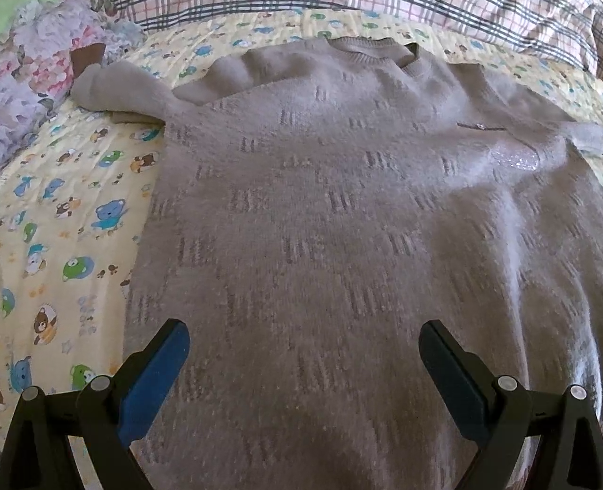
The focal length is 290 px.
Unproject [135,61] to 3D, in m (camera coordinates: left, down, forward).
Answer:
(0.289, -0.316, 0.368)

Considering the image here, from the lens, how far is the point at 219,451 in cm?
11.5

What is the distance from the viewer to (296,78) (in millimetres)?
271

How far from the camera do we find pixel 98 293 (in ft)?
0.531

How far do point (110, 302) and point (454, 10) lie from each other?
727mm

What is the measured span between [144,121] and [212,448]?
32.9cm

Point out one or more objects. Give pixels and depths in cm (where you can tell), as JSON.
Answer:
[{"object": "yellow cartoon-print sheet", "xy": [36, 224]}, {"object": "grey-brown knit sweater", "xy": [347, 224], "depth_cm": 18.6}]

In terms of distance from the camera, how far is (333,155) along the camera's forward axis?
0.222 m

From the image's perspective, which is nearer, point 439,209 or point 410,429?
point 410,429

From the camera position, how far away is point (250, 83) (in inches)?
11.84

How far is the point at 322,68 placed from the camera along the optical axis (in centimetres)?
28.7

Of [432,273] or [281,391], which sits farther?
[432,273]

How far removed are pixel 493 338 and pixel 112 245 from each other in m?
0.262

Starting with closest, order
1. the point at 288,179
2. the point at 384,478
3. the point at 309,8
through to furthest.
1. the point at 384,478
2. the point at 288,179
3. the point at 309,8

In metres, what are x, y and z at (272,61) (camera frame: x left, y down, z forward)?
(0.037, -0.227, 0.308)

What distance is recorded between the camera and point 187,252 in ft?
0.563

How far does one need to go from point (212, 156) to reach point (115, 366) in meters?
0.170

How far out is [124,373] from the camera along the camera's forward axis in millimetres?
70
